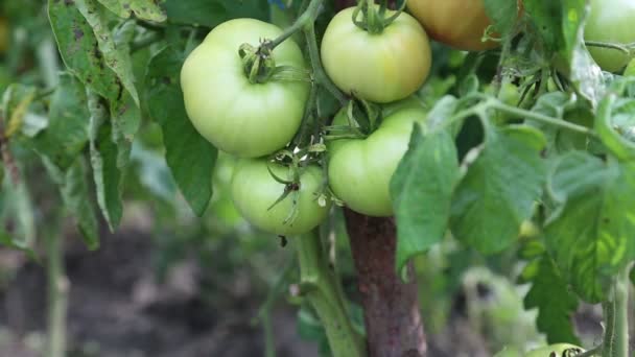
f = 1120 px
Am I right that the green tomato near x=240, y=97 is wider than 10 cm? Write 1 for yes and 0 for no. 0
Tell me how far it is between the tomato stem near x=539, y=117 and the green leaf near x=179, y=131. Give it in cm. Digits only. 26.9
So how long's the green leaf near x=179, y=131 (cm)? Digits only. 10.8
Can u tell how long the tomato calyx near x=267, y=66 is
Give it in cm. Digits only. 4.3
Okay, the green tomato near x=240, y=97 versus the green leaf near x=179, y=131: which one's closer to the camera? green tomato
Please tell me whether the tomato stem near x=539, y=117 or the tomato calyx near x=267, y=66 is farther from the camera. tomato calyx
